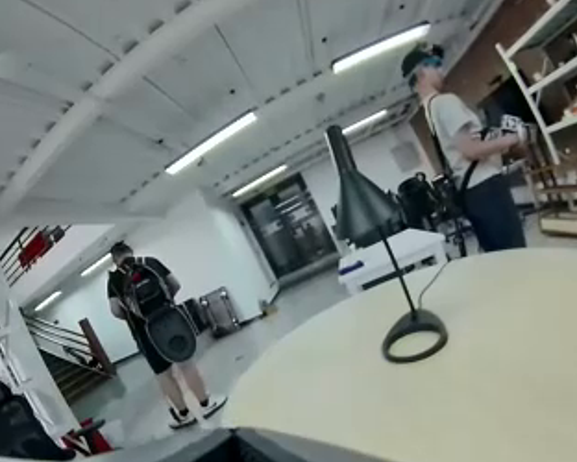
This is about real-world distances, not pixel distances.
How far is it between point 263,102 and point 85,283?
13.928 feet

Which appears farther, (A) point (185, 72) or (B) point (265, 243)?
(B) point (265, 243)

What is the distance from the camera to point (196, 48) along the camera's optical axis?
2.219 metres

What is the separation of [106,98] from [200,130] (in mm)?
1716

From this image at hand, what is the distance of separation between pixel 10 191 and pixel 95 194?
1.381 meters

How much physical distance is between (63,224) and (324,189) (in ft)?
13.860

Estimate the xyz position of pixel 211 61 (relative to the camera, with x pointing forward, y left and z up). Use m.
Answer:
(2.480, 0.664, 1.641)

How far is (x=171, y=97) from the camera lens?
2617 millimetres

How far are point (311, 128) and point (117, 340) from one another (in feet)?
17.194

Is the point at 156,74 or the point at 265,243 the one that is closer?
the point at 156,74

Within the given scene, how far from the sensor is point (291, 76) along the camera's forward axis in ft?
11.371

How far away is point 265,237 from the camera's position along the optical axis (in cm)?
519.7

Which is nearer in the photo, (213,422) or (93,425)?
(93,425)

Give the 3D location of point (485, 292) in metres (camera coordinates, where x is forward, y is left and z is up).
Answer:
(0.641, -0.503, -0.134)

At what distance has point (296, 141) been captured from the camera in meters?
5.192

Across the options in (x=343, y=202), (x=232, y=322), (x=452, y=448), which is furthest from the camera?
(x=232, y=322)

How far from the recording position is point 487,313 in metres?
0.544

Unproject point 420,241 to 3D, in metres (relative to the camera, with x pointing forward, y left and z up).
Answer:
(1.623, -0.781, -0.041)

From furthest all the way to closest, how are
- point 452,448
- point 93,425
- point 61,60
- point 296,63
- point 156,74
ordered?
point 296,63, point 156,74, point 61,60, point 93,425, point 452,448

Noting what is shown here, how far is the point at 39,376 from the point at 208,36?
325.0 centimetres

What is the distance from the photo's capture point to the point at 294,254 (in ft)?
16.948

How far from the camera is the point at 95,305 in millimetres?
4123

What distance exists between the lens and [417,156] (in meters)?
5.447
